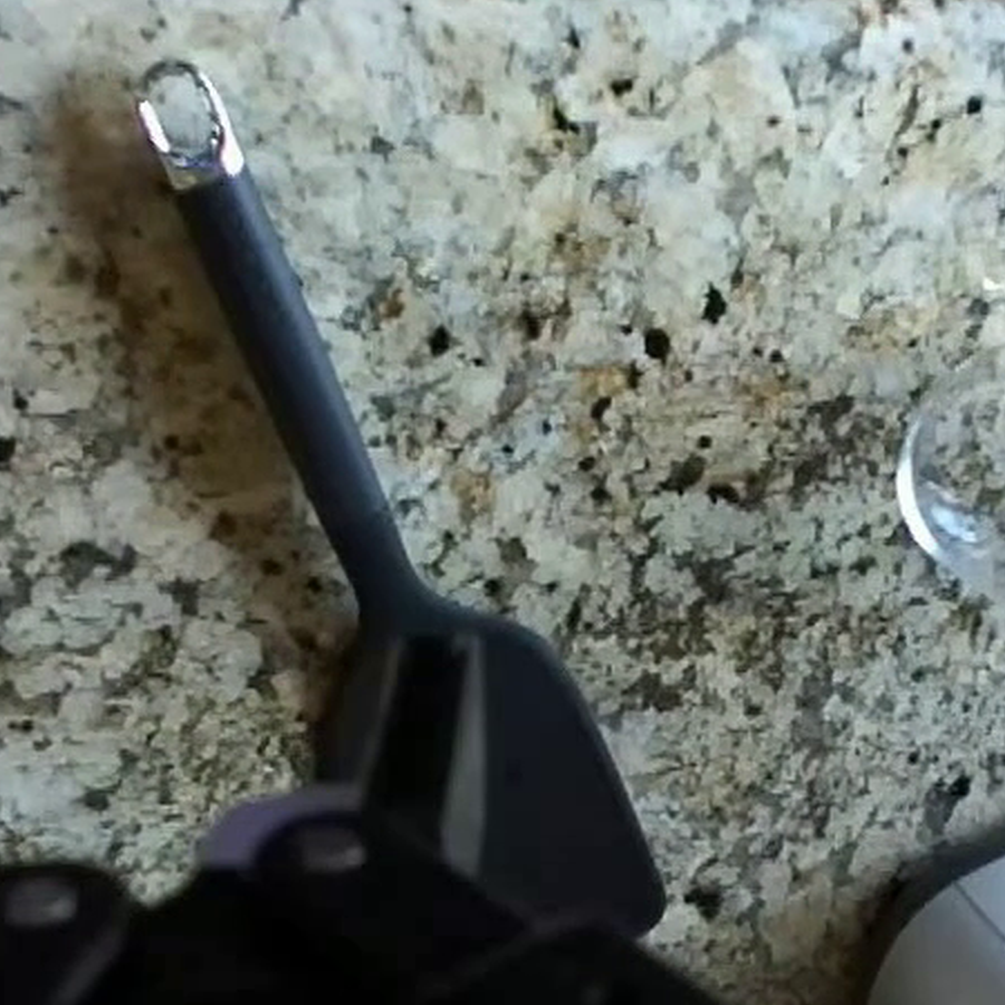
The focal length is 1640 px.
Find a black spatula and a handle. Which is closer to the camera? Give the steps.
Black spatula: pixel (568, 858), depth ≈ 57.9 cm
Handle: pixel (260, 295), depth ≈ 44.7 cm
Comparison: 44.7 < 57.9
Closer to the camera: handle
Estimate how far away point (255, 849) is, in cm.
11.6
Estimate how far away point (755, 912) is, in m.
0.655
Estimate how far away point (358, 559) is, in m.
0.498
